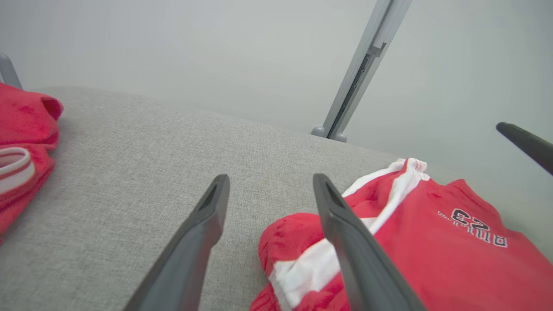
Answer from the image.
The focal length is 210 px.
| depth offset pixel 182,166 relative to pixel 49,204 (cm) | 6 |
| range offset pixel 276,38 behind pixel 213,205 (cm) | 45 |
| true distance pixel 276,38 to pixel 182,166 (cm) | 46 |
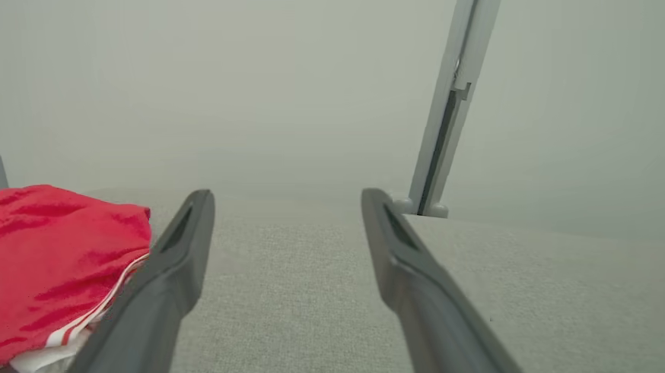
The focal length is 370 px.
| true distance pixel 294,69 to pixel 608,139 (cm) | 64 |
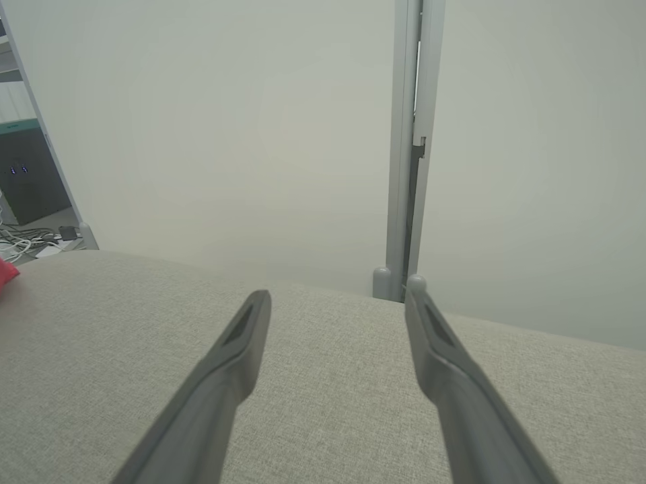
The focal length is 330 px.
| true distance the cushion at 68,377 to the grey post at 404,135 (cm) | 56 |
